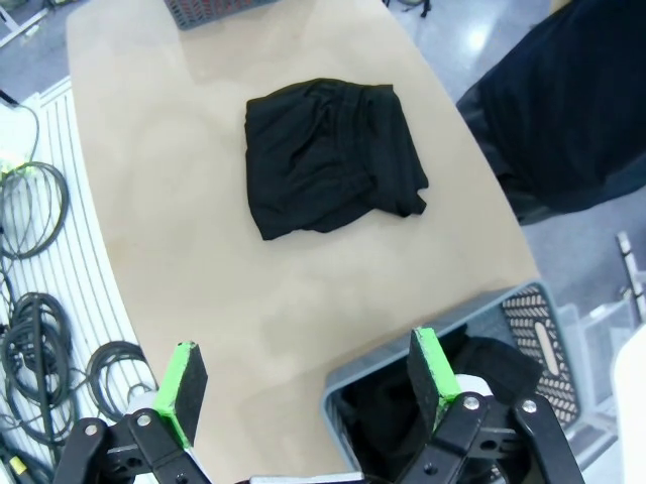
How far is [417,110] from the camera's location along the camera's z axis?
0.543 meters

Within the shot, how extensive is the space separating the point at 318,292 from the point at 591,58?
52.9 centimetres

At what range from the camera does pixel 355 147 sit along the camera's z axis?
492mm

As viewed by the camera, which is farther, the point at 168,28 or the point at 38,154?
the point at 38,154

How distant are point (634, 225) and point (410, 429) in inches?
78.92

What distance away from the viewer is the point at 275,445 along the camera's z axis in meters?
0.469

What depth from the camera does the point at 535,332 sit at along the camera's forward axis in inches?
17.14

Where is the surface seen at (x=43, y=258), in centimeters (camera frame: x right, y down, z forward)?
(-59.6, 1.8, 62.7)

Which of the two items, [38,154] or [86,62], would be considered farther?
[38,154]

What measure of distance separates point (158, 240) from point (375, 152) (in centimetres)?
33.5

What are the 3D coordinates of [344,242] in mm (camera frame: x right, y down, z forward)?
(30, -11, 510)

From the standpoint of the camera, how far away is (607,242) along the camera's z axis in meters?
1.467

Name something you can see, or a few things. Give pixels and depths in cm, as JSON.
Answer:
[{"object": "black bottoms", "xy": [328, 157], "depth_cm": 48.2}]

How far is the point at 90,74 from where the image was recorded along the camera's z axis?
53.1 centimetres

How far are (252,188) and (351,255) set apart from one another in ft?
0.539

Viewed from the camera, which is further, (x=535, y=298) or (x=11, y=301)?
(x=11, y=301)

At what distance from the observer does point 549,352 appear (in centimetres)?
41.6

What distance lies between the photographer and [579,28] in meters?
0.373
